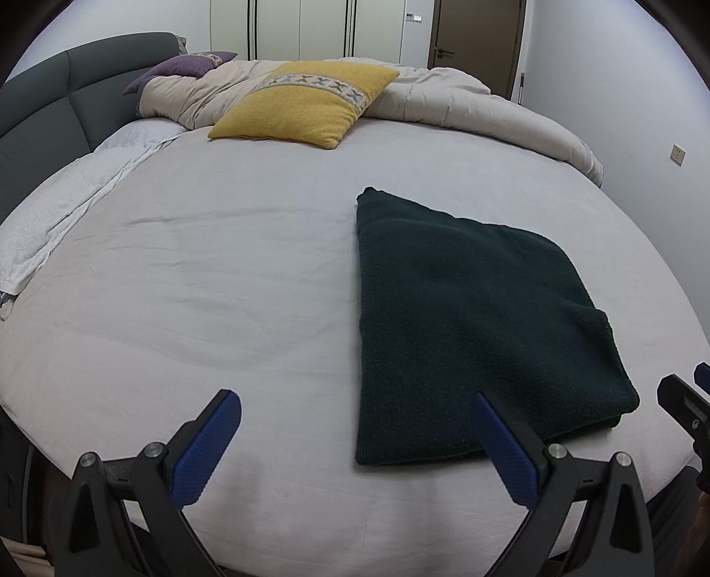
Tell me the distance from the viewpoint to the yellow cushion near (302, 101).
0.566 metres.
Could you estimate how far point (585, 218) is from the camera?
0.421 metres.
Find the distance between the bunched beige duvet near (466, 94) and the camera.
0.701 metres.
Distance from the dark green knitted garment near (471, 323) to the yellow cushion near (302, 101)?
0.649 metres.
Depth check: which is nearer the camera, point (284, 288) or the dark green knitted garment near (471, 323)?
The dark green knitted garment near (471, 323).
